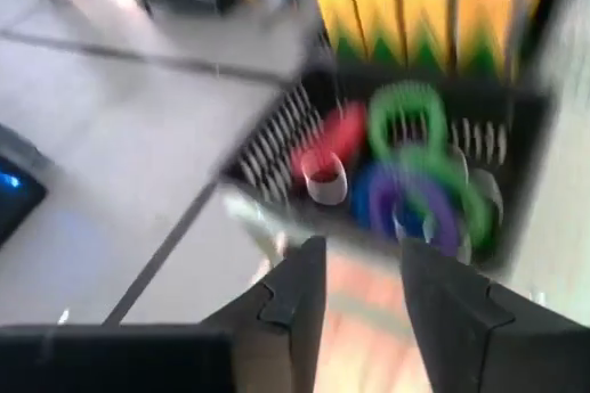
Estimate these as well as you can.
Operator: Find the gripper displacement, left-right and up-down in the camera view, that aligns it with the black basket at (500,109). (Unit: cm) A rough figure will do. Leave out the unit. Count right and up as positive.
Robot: [8, 3]
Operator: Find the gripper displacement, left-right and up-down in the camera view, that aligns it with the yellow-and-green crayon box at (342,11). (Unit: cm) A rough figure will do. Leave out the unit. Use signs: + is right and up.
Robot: [0, 8]
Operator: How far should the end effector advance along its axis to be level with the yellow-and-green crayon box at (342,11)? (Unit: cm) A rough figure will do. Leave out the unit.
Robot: 16
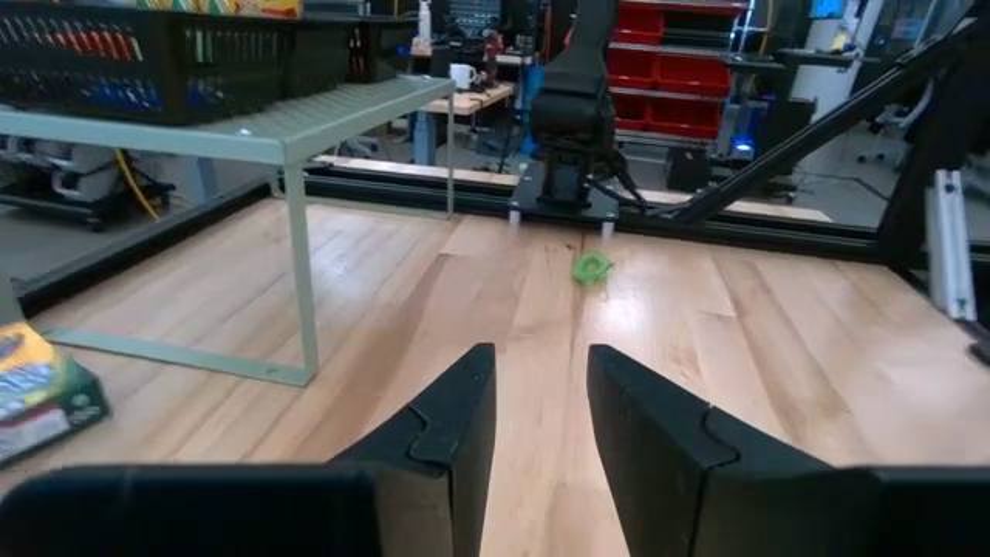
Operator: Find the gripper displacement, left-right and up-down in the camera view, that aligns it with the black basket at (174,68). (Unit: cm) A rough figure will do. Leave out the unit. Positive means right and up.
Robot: [-17, 7]
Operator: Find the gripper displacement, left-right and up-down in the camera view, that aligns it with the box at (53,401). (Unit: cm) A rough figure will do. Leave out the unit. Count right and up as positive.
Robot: [-24, -9]
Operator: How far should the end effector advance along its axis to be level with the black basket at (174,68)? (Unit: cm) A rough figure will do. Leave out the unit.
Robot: 16
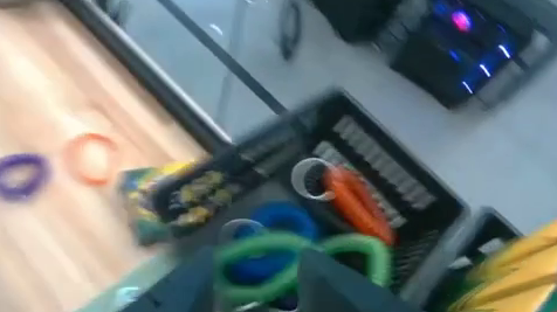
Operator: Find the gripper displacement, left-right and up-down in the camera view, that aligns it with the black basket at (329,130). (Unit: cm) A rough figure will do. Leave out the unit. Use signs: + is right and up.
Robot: [6, 1]
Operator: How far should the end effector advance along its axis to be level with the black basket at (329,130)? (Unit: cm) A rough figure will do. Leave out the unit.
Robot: 15
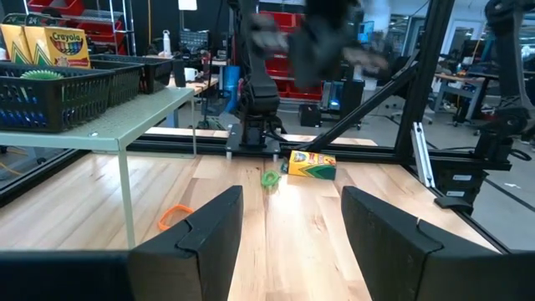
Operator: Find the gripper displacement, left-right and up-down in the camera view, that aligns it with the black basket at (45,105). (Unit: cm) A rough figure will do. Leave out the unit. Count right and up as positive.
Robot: [-22, 1]
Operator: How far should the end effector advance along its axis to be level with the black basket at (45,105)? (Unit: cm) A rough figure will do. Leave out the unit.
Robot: 15
